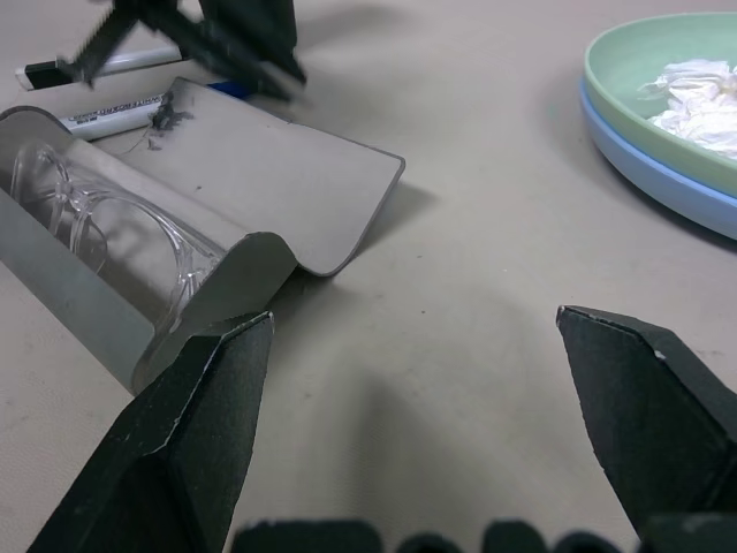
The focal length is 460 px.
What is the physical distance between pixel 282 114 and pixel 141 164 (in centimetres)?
6.8

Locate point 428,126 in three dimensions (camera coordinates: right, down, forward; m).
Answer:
(0.030, -0.068, 0.206)

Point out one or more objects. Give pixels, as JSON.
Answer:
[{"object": "black-capped marker", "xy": [141, 59]}, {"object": "glasses", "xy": [103, 224]}]

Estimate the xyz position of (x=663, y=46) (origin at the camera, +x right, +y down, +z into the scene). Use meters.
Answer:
(0.137, -0.105, 0.205)

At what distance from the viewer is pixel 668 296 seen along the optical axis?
0.14 m

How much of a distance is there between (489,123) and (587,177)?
2.05 inches

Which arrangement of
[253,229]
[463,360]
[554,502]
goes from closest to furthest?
[554,502] < [463,360] < [253,229]

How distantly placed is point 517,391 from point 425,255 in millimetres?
55

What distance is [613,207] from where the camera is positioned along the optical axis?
164 mm

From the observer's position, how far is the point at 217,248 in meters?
0.12

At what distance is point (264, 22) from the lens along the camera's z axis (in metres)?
0.21

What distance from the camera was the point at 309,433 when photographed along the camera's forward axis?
11.2cm

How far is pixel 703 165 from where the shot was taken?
126 mm

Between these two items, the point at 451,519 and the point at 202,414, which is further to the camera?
the point at 451,519

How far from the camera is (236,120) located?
191 millimetres

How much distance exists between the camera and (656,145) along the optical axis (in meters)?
0.14

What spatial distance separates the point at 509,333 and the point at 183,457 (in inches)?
3.82

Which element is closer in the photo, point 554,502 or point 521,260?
point 554,502
